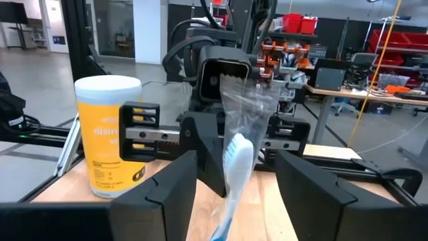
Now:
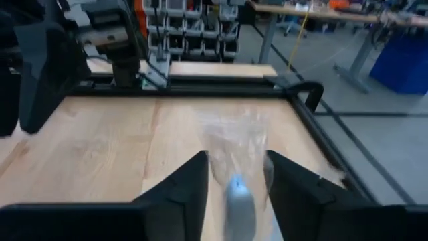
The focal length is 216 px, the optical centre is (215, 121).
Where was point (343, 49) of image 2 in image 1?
[406, 132]
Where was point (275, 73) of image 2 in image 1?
[359, 156]
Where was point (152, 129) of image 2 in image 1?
[261, 199]
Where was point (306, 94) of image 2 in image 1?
[402, 180]
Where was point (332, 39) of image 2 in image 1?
[390, 120]
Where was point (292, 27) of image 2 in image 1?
[344, 107]
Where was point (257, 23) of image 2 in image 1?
[307, 102]
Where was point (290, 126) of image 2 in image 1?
hidden
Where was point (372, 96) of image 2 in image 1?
out of view
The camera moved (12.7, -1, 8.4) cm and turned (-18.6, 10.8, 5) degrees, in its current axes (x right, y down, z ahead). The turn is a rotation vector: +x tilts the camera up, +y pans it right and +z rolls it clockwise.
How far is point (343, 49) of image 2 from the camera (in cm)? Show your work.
Same point in image 1: (406, 132)
Lens distortion: small
Without the rotation = (406, 132) rotated by (18.6, -10.8, -5) degrees = (347, 50)
Shift in x = 347 − 343 = 4 px, too small to triangulate
Estimated depth ≈ 343.1 cm
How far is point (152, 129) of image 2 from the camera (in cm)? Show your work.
Same point in image 1: (261, 199)
Lens distortion: small
Without the rotation = (261, 199) rotated by (18.6, -10.8, -5) degrees = (221, 123)
Shift in x = 221 − 152 = 69 px
Pixels from centre = 221 − 215 = 6 px
Depth = (focal length × move right − pixels from centre × move ahead) ÷ shift = (216 × 12.7 − 6 × 8.4) ÷ 69 = (2743.2 − 50.4) ÷ 69 = 2692.8 ÷ 69 = 39.0 cm
